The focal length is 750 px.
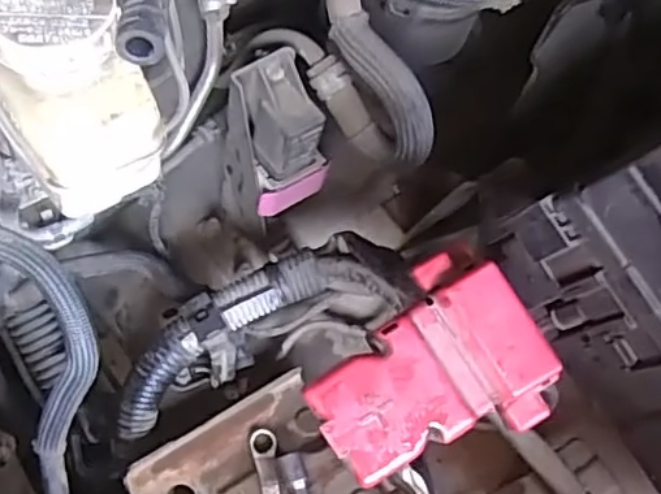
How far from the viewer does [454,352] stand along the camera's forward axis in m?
0.324

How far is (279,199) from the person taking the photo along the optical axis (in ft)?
1.652

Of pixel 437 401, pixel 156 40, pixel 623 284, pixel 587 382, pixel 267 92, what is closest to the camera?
pixel 156 40

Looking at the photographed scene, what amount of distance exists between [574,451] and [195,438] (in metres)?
0.235

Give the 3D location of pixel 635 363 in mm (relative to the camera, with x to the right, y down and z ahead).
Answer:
(140, 54, 367)

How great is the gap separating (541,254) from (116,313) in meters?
0.323

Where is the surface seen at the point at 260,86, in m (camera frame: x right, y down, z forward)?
(-0.043, -0.099, 0.464)

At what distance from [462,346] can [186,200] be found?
1.045 feet

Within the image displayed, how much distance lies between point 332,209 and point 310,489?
0.197m

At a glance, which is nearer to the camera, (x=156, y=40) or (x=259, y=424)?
(x=156, y=40)

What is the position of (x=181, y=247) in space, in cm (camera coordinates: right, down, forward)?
(-11.4, 0.0, 56.6)

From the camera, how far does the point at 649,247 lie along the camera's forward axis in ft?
1.100

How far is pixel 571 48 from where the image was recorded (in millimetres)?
419

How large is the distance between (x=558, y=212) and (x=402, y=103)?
0.113 meters

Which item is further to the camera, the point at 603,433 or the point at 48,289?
the point at 603,433

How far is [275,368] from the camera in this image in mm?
533

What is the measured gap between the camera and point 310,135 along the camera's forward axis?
0.479 metres

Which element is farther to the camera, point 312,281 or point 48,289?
point 312,281

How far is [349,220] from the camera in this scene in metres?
0.545

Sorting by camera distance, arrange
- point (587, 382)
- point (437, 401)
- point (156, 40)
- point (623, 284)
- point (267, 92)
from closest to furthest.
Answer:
point (156, 40) < point (437, 401) < point (623, 284) < point (587, 382) < point (267, 92)

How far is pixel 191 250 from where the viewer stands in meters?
0.569

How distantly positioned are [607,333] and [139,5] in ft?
0.851

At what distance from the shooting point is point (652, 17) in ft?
1.604
